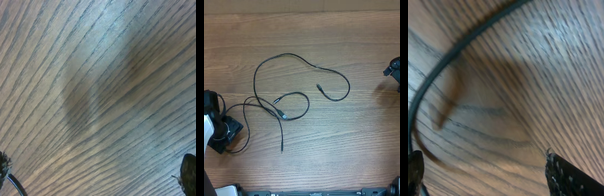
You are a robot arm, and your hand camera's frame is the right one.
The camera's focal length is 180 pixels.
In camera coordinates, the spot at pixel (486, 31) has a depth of 8.3 cm.
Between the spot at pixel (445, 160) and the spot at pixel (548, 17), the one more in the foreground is the spot at pixel (548, 17).
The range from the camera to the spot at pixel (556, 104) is 10.5 cm.
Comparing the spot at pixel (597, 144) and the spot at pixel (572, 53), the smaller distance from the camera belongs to the spot at pixel (572, 53).
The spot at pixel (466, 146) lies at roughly 11.3 cm from the camera.
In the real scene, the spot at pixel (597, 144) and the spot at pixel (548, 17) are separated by 8.9 cm, point to point.
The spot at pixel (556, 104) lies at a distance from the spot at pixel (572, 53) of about 2.9 cm.
